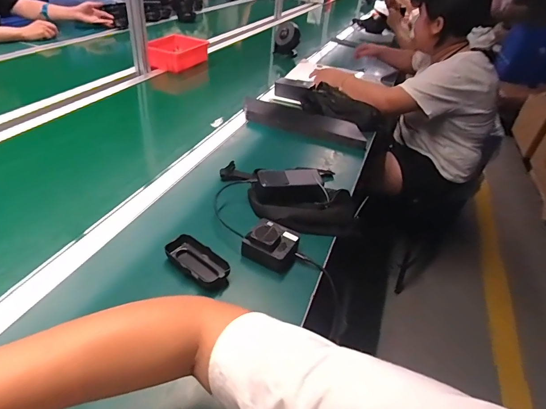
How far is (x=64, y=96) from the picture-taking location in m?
1.024

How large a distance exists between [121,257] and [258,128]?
52.9 cm

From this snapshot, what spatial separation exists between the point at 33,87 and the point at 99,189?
768mm

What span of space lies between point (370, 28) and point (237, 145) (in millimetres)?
1564

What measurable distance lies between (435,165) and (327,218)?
0.815 m

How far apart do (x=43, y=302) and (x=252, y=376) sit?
0.378m

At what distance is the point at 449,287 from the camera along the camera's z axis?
1.713m

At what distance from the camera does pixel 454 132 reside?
1.228 metres

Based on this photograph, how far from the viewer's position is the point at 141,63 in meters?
1.192

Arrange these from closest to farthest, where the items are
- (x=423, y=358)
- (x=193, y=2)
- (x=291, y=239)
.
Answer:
(x=291, y=239)
(x=423, y=358)
(x=193, y=2)

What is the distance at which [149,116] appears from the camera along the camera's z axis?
129.9 centimetres

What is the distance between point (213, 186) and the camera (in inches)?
29.88

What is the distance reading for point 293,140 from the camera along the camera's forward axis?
924mm

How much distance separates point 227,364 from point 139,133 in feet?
3.662

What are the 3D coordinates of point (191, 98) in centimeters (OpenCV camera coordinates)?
(-30.1, -39.1, 128.7)

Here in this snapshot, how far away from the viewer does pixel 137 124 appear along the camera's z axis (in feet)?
4.050

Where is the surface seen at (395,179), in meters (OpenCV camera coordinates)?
(0.449, -0.091, 1.316)

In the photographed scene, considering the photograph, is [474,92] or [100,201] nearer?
[100,201]

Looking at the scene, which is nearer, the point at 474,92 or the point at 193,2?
the point at 474,92

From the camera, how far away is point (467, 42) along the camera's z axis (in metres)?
1.084

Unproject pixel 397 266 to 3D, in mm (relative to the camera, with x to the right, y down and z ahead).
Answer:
(511, 256, 1476)

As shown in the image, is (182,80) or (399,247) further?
(399,247)

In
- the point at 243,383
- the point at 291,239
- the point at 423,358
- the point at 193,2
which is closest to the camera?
the point at 243,383
